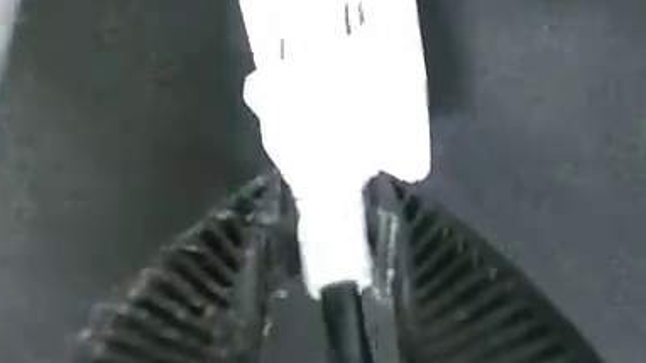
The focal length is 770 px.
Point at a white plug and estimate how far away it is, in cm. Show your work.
Location: (330, 12)
Edge pixels: (260, 126), (426, 103)
Size in the image = sqrt((426 - 260)**2 + (126 - 103)**2) = 168 px
Actual size ~ 3.1 cm
Depth = focal length * actual size / size in the image = 770 * 3.1 / 168 = 14.2 cm
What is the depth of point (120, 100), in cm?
16.9
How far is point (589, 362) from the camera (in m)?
0.089
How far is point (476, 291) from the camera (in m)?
0.101
